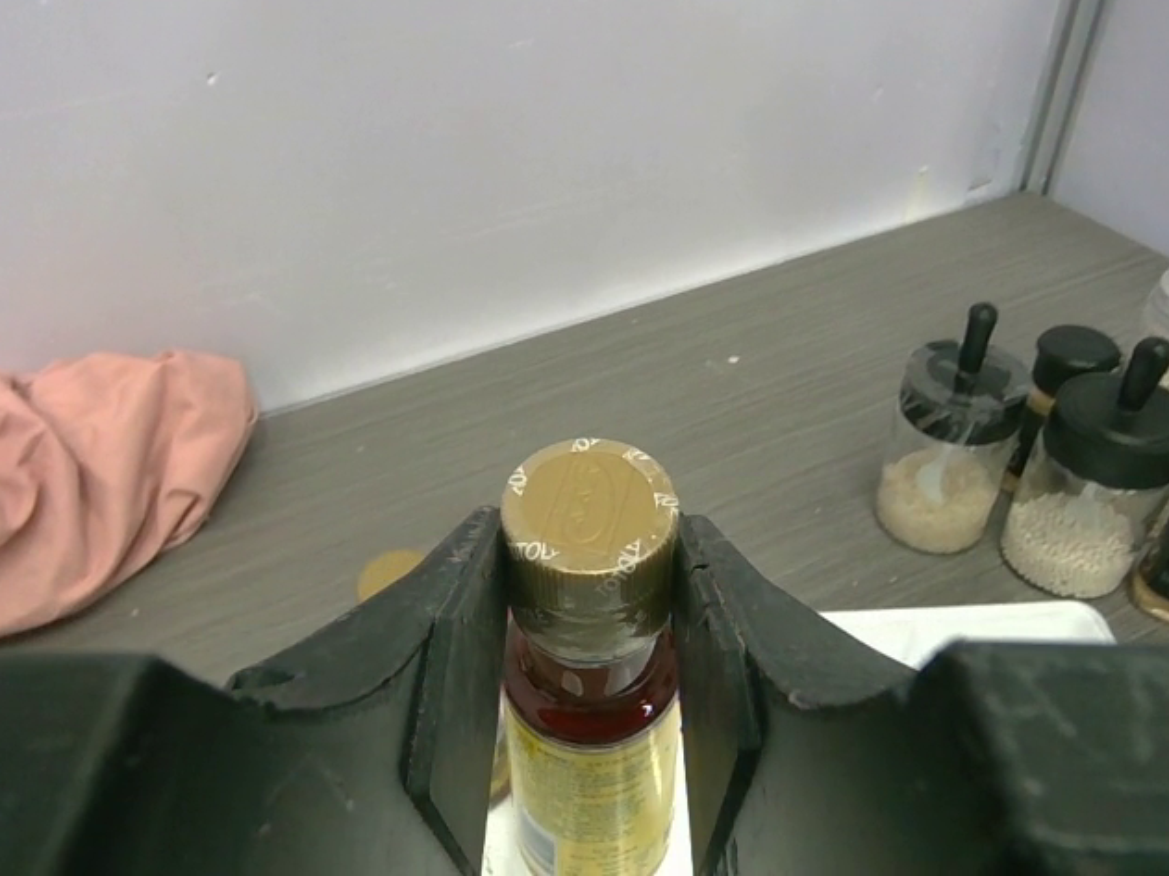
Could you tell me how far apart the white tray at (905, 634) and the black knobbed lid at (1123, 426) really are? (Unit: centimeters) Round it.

approx. 14 centimeters

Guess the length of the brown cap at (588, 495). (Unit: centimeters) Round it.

approx. 4 centimeters

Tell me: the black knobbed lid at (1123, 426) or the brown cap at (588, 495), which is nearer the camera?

the brown cap

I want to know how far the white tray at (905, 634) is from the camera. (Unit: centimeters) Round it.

approx. 39 centimeters

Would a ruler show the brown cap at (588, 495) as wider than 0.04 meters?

no

